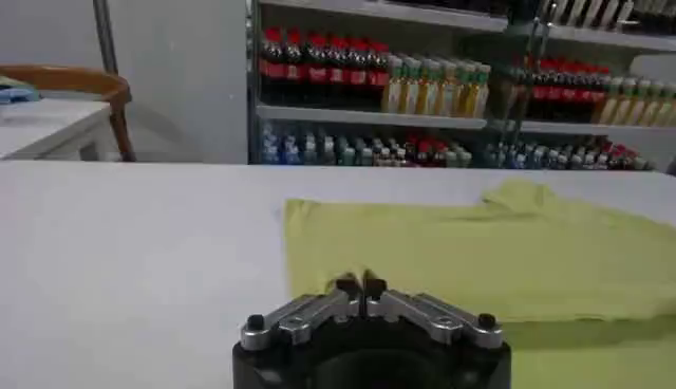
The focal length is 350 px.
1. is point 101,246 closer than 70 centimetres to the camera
yep
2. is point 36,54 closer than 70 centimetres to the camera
nope
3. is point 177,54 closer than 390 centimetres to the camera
yep
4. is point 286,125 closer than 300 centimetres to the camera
yep
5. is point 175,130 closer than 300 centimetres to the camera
yep
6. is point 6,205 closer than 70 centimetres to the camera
yep
